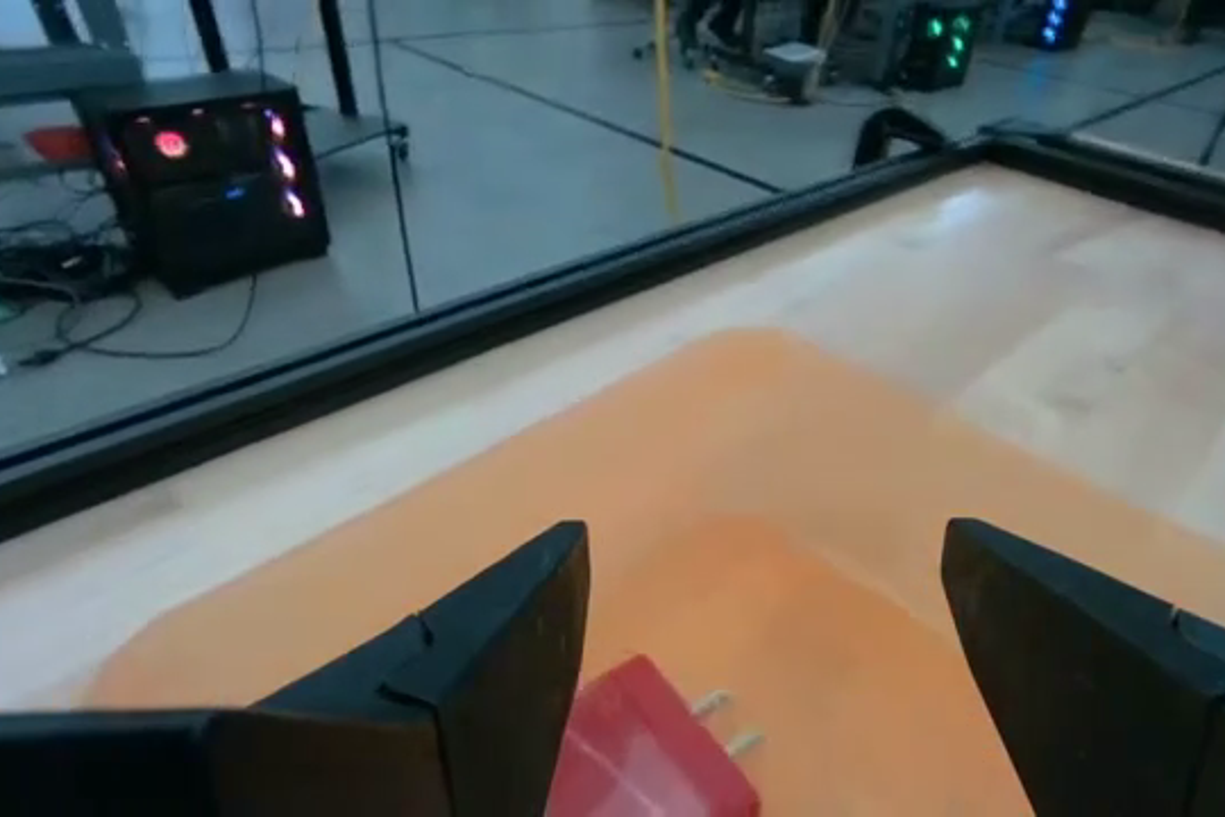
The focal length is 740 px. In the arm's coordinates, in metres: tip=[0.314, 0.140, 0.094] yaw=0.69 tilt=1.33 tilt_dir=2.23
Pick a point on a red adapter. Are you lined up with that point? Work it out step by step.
Red adapter: pixel (645, 743)
Spot straight below the gripper: (709, 796)
Error right in the image ≈ -0.014 m
Error up in the image ≈ 0.010 m
Image right, in the arm's axes = (cos(yaw), sin(yaw)) = (cos(0.69), sin(0.69)) = (0.771, 0.637)
Image up, in the arm's axes = (-sin(yaw), cos(yaw)) = (-0.637, 0.771)
Move = error right · image right + error up · image up = -0.014 · (0.771, 0.637) + 0.010 · (-0.637, 0.771) = (-0.017, -0.001) m
New position = tip + move = (0.314, 0.140) + (-0.017, -0.001) = (0.297, 0.139) m
Length of the move = √((-0.017)² + (-0.001)²) = 0.017 m
Lined up (within 0.02 m)? 0.017 < 0.02, so yes
